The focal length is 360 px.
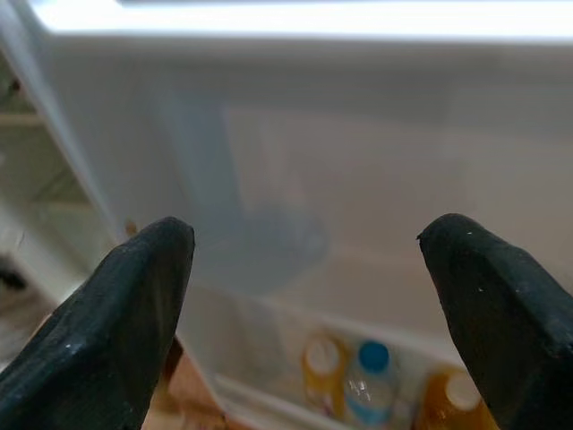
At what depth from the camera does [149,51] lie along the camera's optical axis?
179mm

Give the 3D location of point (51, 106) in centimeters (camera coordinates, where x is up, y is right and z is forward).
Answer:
(6.3, -14.1, 21.6)

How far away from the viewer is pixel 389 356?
0.359 metres

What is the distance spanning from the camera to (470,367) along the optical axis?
0.080m

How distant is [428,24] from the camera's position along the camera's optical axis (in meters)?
0.115

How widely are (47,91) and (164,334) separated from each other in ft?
0.651

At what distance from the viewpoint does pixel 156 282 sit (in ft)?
0.243

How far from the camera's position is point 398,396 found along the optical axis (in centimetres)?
39.1

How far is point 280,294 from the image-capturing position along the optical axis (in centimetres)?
30.0

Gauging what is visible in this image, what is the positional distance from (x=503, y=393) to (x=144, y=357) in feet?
0.227

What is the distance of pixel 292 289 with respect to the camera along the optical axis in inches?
11.82

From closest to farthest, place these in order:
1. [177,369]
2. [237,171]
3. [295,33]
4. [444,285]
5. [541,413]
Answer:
1. [541,413]
2. [444,285]
3. [295,33]
4. [237,171]
5. [177,369]

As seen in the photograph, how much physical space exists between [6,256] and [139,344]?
767 mm

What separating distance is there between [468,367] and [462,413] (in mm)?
336

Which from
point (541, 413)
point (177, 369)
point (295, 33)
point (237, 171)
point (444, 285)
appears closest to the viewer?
point (541, 413)

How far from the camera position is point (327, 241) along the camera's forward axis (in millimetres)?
294

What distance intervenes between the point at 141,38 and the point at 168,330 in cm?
14.4

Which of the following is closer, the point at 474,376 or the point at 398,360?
the point at 474,376

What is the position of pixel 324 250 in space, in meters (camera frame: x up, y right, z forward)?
(-0.032, 0.032, 0.300)

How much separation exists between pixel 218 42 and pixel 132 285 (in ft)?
0.403

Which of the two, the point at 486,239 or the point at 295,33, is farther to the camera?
the point at 295,33

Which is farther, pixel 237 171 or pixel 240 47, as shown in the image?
pixel 237 171

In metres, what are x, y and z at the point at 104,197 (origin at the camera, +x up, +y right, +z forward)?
(0.010, -0.135, 0.267)
